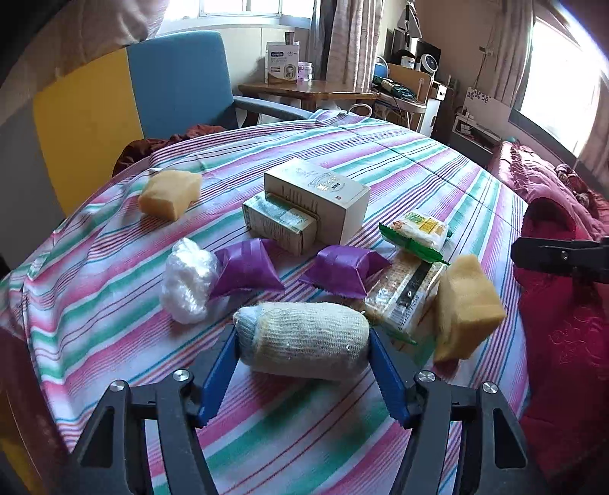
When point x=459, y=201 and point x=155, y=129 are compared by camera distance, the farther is point x=155, y=129.
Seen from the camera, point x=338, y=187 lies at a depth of 21 centimetres.
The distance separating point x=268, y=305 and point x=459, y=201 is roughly 36 centimetres.
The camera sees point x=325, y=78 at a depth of 113 centimetres.
